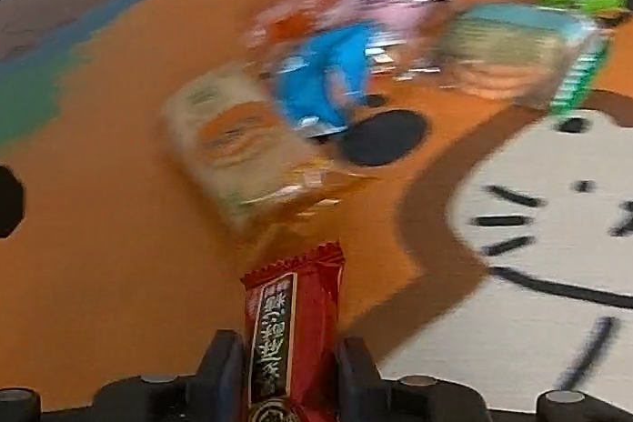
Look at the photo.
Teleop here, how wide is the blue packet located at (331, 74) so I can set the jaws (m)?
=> Roughly 0.035 m.
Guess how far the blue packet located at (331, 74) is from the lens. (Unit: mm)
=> Around 233 mm.
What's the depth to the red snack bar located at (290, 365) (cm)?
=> About 12.2 cm from the camera.
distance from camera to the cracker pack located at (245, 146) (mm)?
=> Maybe 212 mm.
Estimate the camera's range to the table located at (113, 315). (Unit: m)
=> It's roughly 0.208 m from the lens.
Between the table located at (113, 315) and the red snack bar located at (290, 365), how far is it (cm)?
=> 10.4 cm
